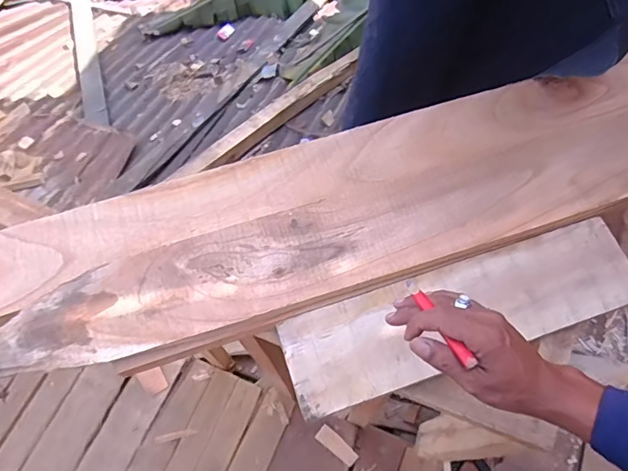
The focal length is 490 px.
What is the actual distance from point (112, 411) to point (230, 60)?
6.495 ft

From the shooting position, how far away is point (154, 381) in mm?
1342

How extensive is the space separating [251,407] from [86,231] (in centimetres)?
80.0

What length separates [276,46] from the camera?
2719mm

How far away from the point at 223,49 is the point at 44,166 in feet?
3.717

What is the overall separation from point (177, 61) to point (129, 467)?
6.980ft

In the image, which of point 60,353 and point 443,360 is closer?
point 443,360

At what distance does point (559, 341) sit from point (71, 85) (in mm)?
2686

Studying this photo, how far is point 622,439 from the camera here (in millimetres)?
355

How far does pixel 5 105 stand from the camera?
247.5 cm

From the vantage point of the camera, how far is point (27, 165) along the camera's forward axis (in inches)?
87.01

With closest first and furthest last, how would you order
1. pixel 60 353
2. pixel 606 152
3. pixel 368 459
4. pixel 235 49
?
1. pixel 60 353
2. pixel 606 152
3. pixel 368 459
4. pixel 235 49

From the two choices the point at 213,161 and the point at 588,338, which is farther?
the point at 213,161

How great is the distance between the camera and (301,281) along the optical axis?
582 mm

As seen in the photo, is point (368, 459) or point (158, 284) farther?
point (368, 459)

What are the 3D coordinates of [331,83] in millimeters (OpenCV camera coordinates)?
(93, -781, 2491)

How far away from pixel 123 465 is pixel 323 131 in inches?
65.53

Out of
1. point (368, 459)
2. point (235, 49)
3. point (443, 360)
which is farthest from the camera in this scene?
point (235, 49)

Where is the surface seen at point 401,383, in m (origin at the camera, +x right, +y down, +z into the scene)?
(0.103, 0.175, 0.566)

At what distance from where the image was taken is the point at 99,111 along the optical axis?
2.461 m

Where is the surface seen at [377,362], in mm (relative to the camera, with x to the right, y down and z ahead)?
(76, 151, 575)

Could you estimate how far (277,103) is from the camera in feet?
7.722

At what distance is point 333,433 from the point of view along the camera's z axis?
1247 millimetres
